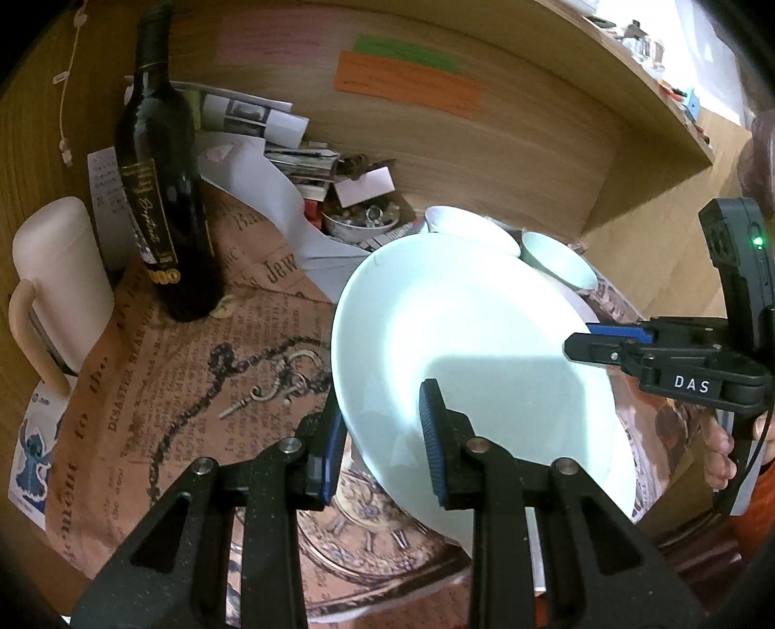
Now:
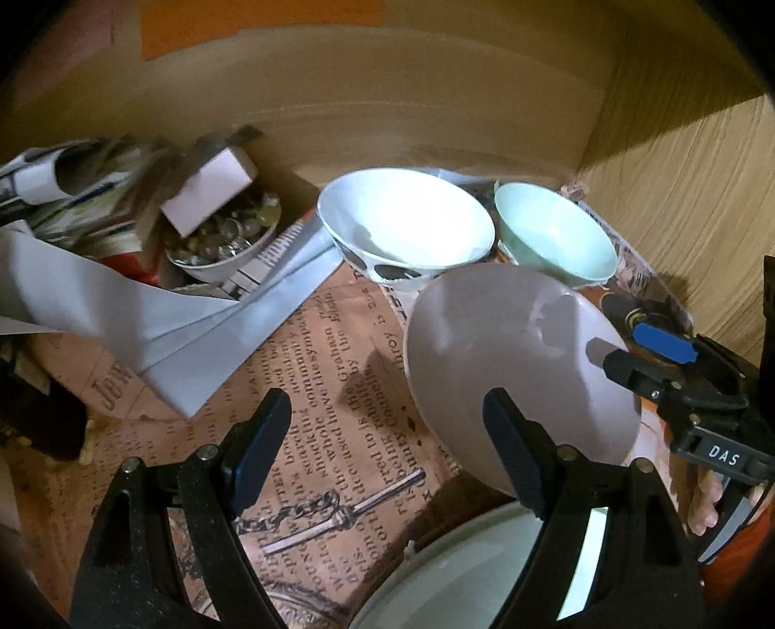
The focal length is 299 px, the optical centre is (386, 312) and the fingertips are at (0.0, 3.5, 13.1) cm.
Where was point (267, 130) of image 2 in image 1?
[396, 165]
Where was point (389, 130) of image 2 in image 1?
[464, 186]
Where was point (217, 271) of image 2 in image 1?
[360, 233]
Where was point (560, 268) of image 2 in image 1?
[557, 275]
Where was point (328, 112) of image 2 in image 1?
[433, 165]
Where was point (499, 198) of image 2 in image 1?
[525, 238]
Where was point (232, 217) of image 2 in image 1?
[374, 207]
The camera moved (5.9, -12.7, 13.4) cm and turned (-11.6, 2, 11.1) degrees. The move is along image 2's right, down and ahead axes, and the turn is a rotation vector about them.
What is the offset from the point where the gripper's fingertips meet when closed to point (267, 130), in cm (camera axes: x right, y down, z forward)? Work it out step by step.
Match in image 1: (396, 165)
Lens distortion: too large to triangulate
Estimated depth ≈ 21.7 cm
Right of the camera ≈ -10.8 cm
Down from the camera ≈ -16.4 cm
From the fingertips = (right, down, depth) - fingertips = (-10.8, -16.4, 21.7) - (0.0, 3.5, 13.1) = (-10.8, -19.9, 8.6) cm
Between the fingers? no
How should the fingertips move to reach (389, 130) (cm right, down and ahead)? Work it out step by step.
Match in image 1: (464, 186)
Lens distortion: too large to triangulate
Estimated depth ≈ 25.6 cm
Right of the camera ≈ 0.3 cm
Down from the camera ≈ -17.9 cm
From the fingertips = (right, down, depth) - fingertips = (0.3, -17.9, 25.6) - (0.0, 3.5, 13.1) = (0.3, -21.4, 12.5) cm
Between the fingers? no
